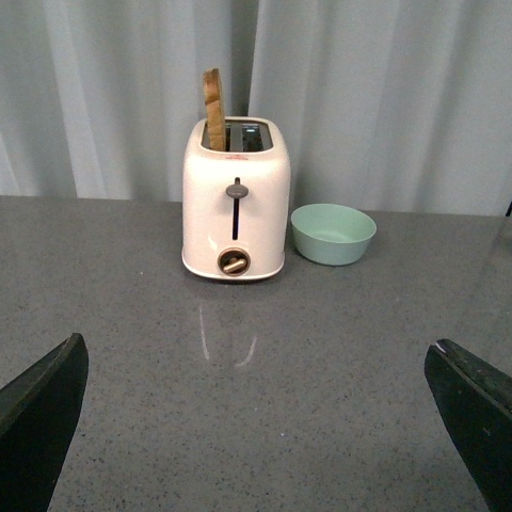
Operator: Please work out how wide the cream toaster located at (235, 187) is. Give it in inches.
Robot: 4.9in
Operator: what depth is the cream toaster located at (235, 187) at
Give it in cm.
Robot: 45.4cm
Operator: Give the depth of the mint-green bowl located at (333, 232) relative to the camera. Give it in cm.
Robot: 66.7cm
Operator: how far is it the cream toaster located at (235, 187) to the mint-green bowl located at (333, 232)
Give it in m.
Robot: 0.270m
